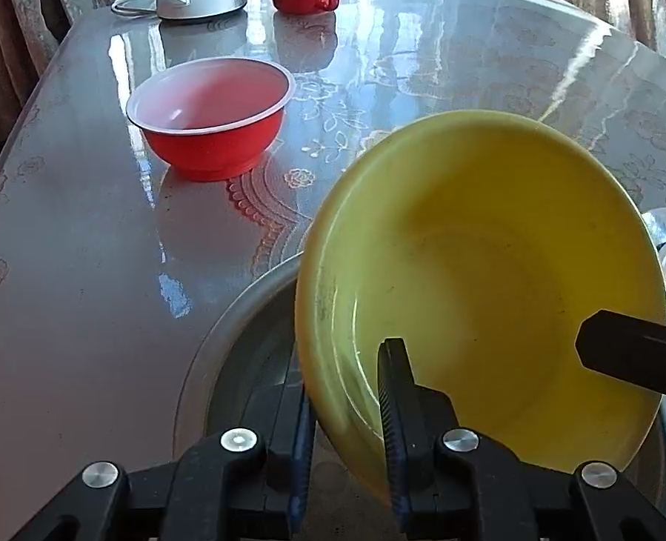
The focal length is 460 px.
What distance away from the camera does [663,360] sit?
0.321 ft

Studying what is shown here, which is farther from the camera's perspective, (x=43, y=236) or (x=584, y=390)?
(x=43, y=236)

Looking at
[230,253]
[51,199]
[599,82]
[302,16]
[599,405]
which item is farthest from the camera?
[302,16]

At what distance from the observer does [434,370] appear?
0.460 ft

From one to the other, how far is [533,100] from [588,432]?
375mm

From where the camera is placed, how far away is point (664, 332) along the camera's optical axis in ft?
0.34

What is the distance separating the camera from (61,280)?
0.772ft

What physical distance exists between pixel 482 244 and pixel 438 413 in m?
0.07

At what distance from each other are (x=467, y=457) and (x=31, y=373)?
216 millimetres

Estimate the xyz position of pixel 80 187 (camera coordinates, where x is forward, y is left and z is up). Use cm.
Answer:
(29.2, 18.5, 5.7)

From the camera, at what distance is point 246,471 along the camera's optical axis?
77 mm

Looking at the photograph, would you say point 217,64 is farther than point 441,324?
Yes

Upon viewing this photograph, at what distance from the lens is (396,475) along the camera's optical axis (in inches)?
3.00

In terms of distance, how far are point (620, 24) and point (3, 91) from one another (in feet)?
5.14

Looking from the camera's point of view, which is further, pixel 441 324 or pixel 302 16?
pixel 302 16

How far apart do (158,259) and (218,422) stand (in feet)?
0.46

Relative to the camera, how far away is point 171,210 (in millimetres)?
276

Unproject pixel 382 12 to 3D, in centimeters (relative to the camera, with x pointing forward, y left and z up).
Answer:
(57.3, -7.0, 36.8)

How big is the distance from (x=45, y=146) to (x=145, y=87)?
0.13 meters

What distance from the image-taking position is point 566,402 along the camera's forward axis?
0.430ft

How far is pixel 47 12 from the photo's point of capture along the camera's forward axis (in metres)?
0.70

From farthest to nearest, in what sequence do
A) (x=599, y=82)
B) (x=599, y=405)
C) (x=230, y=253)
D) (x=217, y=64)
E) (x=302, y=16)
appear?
1. (x=302, y=16)
2. (x=599, y=82)
3. (x=217, y=64)
4. (x=230, y=253)
5. (x=599, y=405)

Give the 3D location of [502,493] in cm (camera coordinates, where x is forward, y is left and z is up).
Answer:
(6.4, -2.7, -3.7)
